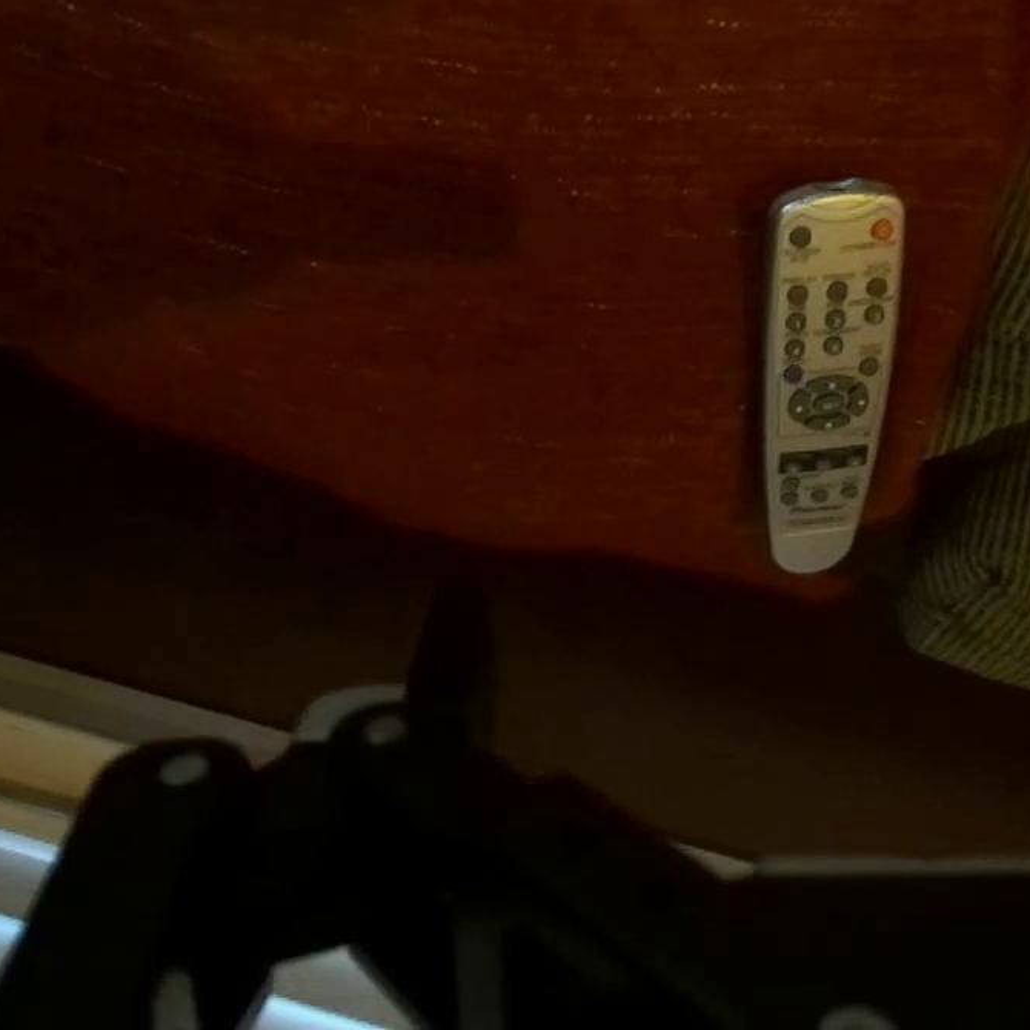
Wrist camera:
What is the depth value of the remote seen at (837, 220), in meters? Maybe 0.378 meters.
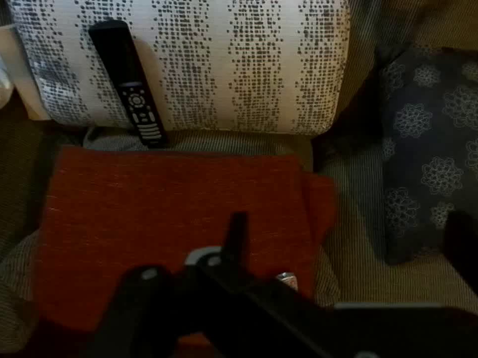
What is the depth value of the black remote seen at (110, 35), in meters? Maybe 0.559 meters.
